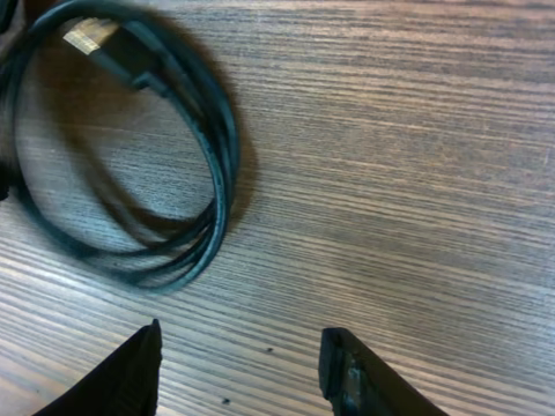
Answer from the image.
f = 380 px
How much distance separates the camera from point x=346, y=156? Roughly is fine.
~13cm

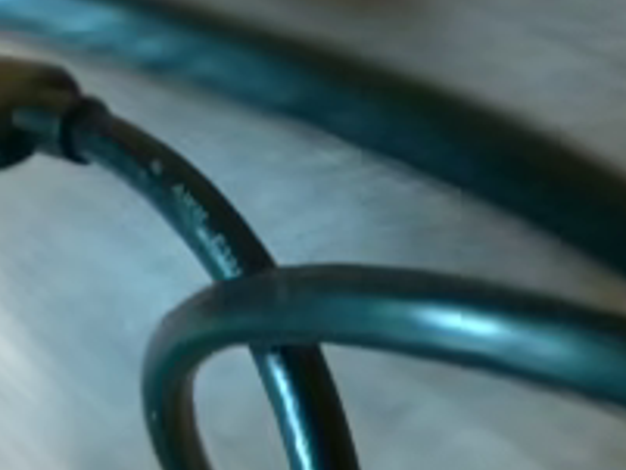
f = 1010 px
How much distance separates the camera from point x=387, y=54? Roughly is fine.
~17cm

